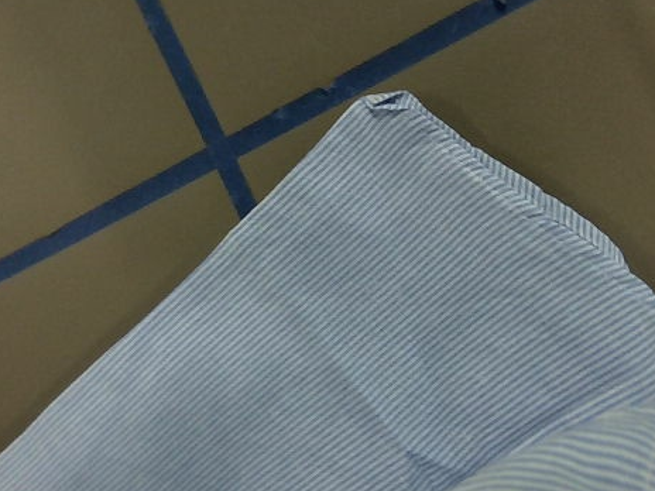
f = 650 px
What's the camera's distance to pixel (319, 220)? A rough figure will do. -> Along the camera's viewing axis, pixel (319, 220) is 256 mm out.
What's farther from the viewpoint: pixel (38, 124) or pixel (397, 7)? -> Between pixel (38, 124) and pixel (397, 7), the more distant from the lens is pixel (38, 124).
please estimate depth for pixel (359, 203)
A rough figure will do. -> Pixel (359, 203) lies at roughly 250 mm from the camera.
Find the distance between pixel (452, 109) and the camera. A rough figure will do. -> The distance from the camera to pixel (452, 109) is 242 mm.
